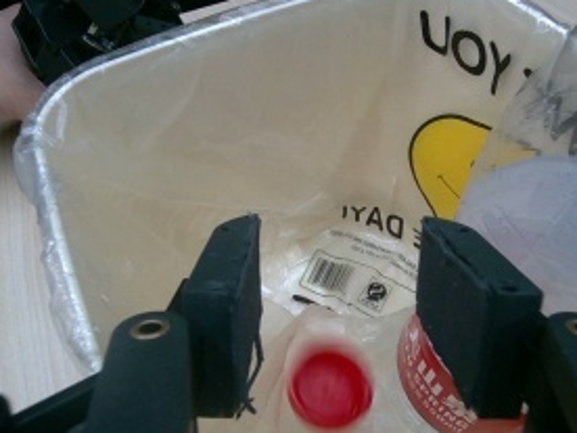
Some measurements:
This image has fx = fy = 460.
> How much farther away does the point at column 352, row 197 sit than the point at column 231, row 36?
I'd say 0.099 metres.
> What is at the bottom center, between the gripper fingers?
A red cap
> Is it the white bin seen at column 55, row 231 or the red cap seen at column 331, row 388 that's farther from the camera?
The red cap is the farther one.
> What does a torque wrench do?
It tightens a bolt or nut to a set amount of torque.
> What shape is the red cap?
The red cap is round.
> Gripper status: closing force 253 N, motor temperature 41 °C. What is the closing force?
253 N
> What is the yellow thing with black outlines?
It is a smiley face printed on a plastic bag.
